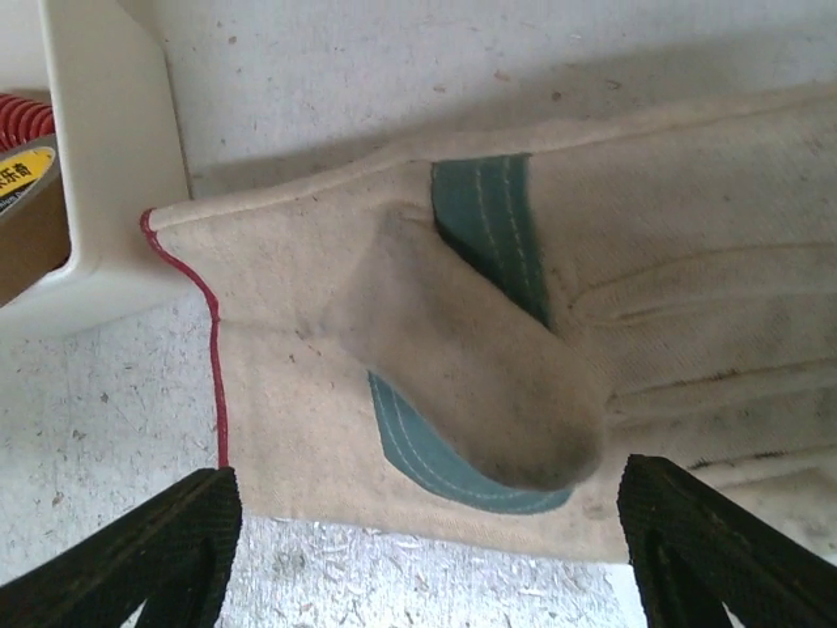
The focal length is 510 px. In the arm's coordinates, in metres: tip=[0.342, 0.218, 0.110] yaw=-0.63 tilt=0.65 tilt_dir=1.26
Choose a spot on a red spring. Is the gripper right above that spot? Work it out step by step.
Red spring: at (28, 121)
Where the gripper would land: (445, 467)
Gap right in the picture: about -0.204 m
Gap up in the picture: about 0.140 m
Picture right, in the arm's axes = (cos(yaw), sin(yaw)) = (cos(-0.63), sin(-0.63)) = (0.808, -0.589)
Picture up, in the arm's axes = (-sin(yaw), cos(yaw)) = (0.589, 0.808)
Move = gap right * picture right + gap up * picture up = -0.204 * (0.808, -0.589) + 0.140 * (0.589, 0.808) = (-0.082, 0.233) m
New position = tip + move = (0.342, 0.218) + (-0.082, 0.233) = (0.260, 0.451) m
Distance to move = sqrt((-0.082)^2 + 0.233^2) = 0.247 m
Lined up (within 0.02 m)? 0.247 >= 0.02, so no
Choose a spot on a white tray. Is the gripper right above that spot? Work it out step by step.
White tray: at (83, 51)
Where the gripper would land: (445, 467)
Gap right in the picture: about -0.141 m
Gap up in the picture: about 0.144 m
Picture right, in the arm's axes = (cos(yaw), sin(yaw)) = (cos(-0.63), sin(-0.63)) = (0.808, -0.589)
Picture up, in the arm's axes = (-sin(yaw), cos(yaw)) = (0.589, 0.808)
Move = gap right * picture right + gap up * picture up = -0.141 * (0.808, -0.589) + 0.144 * (0.589, 0.808) = (-0.029, 0.199) m
New position = tip + move = (0.342, 0.218) + (-0.029, 0.199) = (0.313, 0.417) m
Distance to move = sqrt((-0.029)^2 + 0.199^2) = 0.201 m
Lined up (within 0.02 m)? 0.201 >= 0.02, so no
